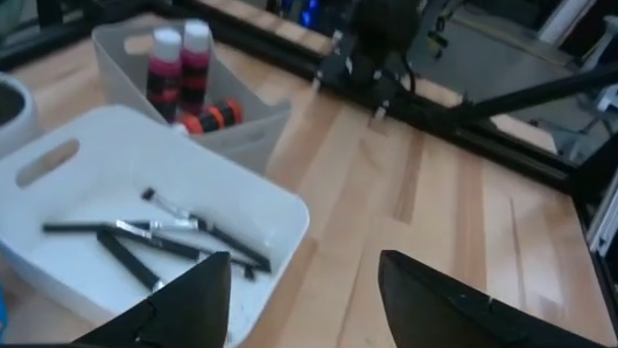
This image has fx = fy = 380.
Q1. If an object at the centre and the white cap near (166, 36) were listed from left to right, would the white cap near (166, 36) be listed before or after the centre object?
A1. before

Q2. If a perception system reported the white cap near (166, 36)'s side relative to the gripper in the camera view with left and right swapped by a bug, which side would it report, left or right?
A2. right

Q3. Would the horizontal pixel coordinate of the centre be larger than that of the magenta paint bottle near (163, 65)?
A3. yes

